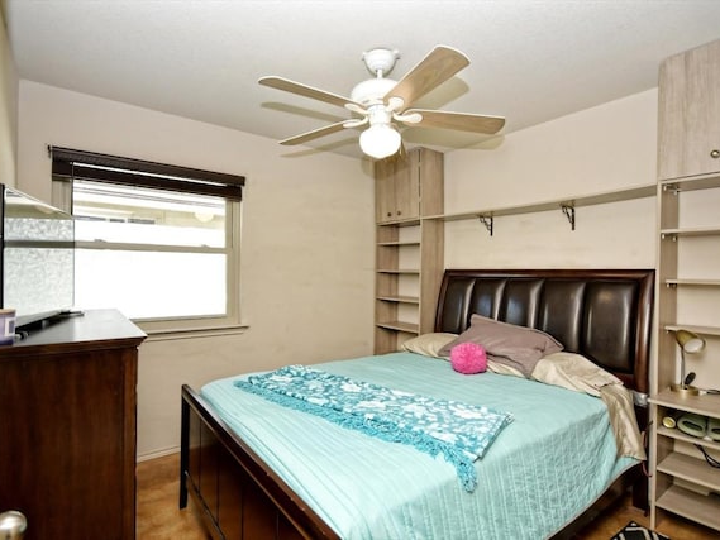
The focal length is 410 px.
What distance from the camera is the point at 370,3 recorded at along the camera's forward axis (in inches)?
70.6

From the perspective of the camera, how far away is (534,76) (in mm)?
2398

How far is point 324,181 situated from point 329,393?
2386 mm

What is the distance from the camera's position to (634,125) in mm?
2580

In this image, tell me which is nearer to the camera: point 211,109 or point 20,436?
point 20,436

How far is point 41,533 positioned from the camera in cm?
141

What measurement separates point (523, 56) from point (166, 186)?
8.48 feet

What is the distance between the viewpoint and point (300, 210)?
12.4 ft

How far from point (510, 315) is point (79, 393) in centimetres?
264

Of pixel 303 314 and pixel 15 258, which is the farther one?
pixel 303 314

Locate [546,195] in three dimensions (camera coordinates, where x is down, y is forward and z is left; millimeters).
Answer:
(-572, 3067, -1428)

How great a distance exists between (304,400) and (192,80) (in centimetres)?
206

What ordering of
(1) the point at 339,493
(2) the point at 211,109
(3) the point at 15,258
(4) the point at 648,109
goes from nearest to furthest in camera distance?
(1) the point at 339,493 < (3) the point at 15,258 < (4) the point at 648,109 < (2) the point at 211,109

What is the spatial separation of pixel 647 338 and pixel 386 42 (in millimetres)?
2232

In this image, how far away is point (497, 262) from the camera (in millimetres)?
3387

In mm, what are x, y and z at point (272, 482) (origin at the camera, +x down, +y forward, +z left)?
(698, 1342, 285)

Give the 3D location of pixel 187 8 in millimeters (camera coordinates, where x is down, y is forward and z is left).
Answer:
(-1194, 1879, 783)

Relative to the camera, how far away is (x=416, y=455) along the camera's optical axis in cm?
145

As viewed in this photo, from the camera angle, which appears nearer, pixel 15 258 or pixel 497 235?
pixel 15 258

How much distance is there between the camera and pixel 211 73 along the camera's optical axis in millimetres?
2488

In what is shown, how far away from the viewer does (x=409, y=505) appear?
1270 millimetres

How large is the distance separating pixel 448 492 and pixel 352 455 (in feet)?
1.14

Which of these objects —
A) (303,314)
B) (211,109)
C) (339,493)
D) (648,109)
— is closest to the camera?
(339,493)
